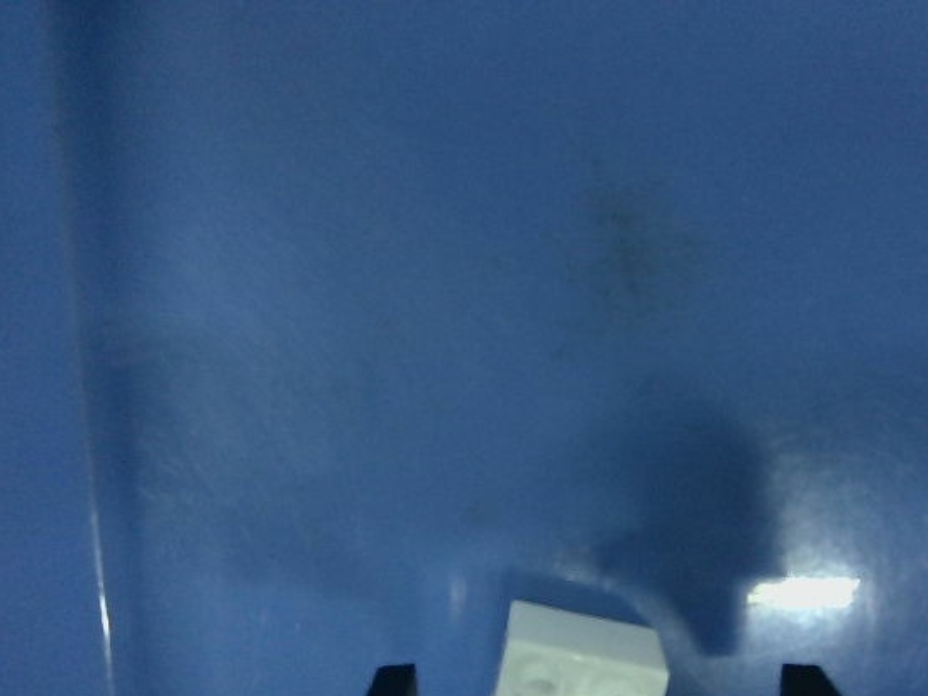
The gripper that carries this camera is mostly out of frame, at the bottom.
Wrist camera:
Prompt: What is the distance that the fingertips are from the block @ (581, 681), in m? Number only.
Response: 0.006

